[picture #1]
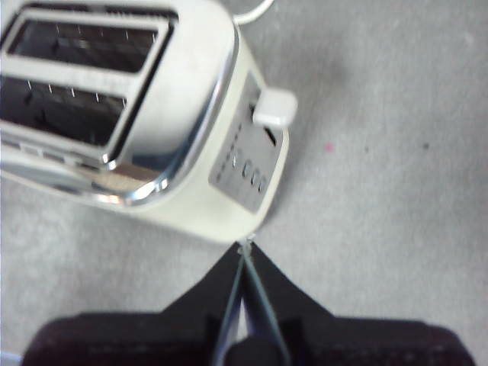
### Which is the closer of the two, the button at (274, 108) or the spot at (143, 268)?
The button at (274, 108).

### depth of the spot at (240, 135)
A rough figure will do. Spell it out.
Twenty-four centimetres.

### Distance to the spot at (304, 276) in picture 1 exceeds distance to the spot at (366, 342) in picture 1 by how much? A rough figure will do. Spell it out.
Twenty-eight centimetres.

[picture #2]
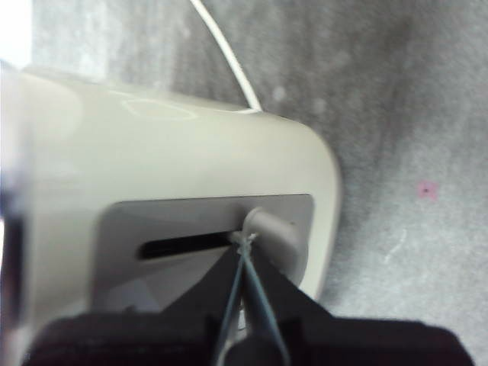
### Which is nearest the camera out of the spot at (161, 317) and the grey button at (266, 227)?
The spot at (161, 317).

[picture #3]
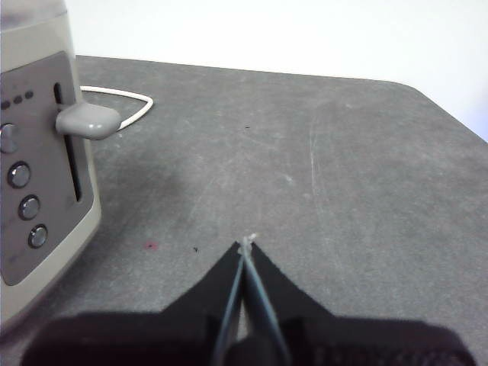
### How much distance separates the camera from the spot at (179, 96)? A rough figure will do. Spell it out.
Fifty-six centimetres.

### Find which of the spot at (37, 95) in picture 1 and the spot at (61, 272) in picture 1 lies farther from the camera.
The spot at (61, 272) in picture 1.

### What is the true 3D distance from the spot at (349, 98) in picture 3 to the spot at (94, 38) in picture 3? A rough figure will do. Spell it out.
Fifty centimetres.

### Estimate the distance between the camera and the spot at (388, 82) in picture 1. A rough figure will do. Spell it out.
Thirty-six centimetres.

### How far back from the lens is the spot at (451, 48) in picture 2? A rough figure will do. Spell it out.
Seventeen centimetres.

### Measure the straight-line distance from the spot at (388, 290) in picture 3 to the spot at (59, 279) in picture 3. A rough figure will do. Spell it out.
Twenty-four centimetres.

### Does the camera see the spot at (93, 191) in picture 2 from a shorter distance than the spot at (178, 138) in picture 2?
Yes.

